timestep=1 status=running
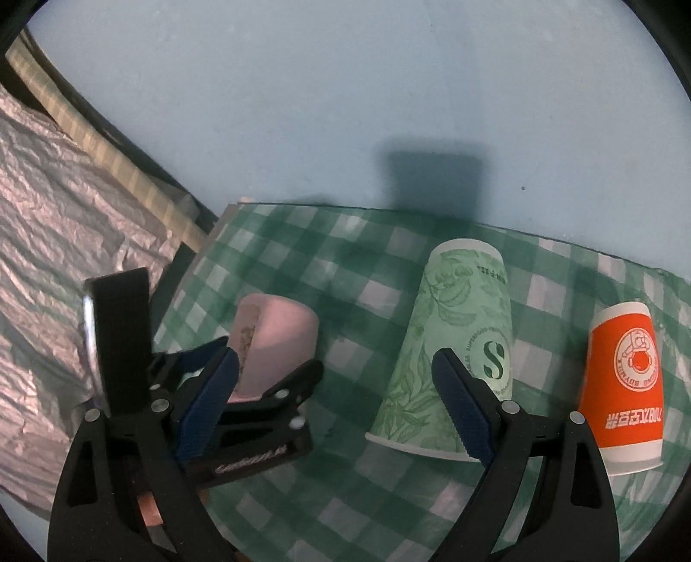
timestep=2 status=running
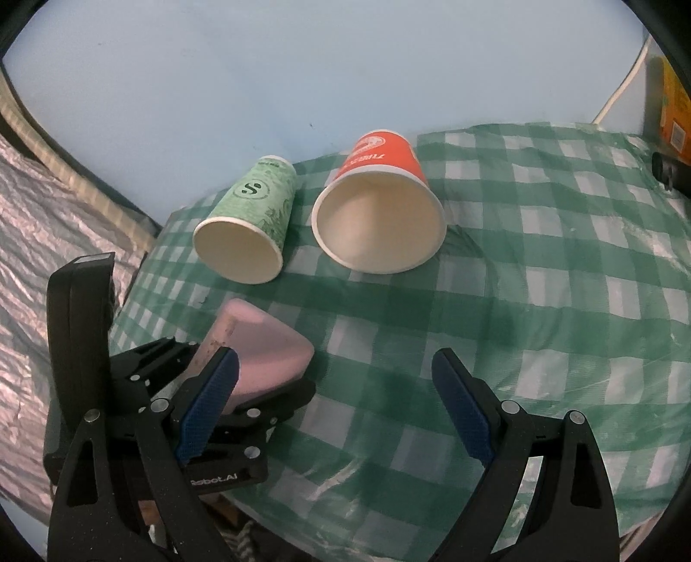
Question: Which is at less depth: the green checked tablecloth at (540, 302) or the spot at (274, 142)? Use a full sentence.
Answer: Comparing the green checked tablecloth at (540, 302) with the spot at (274, 142), the nearer to the camera is the green checked tablecloth at (540, 302).

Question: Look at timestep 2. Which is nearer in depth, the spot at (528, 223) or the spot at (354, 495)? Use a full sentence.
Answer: From the camera's viewpoint, the closer of the spot at (528, 223) and the spot at (354, 495) is the spot at (354, 495).

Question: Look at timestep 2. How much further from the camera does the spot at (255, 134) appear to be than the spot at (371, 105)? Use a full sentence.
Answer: Compared with the spot at (371, 105), the spot at (255, 134) is farther from the lens by 6.6cm.

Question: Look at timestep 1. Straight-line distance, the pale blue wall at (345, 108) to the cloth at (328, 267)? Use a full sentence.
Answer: The estimated distance from the cloth at (328, 267) to the pale blue wall at (345, 108) is 15.1cm.

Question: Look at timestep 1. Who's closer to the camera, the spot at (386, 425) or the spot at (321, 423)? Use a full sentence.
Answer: Of the spot at (386, 425) and the spot at (321, 423), the one in front from the camera's view is the spot at (386, 425).

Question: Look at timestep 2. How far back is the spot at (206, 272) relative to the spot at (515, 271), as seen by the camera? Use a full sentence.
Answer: From the camera, the spot at (206, 272) is more distant than the spot at (515, 271) by 15.9cm.

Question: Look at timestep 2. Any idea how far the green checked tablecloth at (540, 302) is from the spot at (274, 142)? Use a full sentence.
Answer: The real-world distance between the green checked tablecloth at (540, 302) and the spot at (274, 142) is approximately 36.2cm.

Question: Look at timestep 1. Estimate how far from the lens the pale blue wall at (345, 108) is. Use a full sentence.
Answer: Looking through the camera, the pale blue wall at (345, 108) is about 18.1cm away.

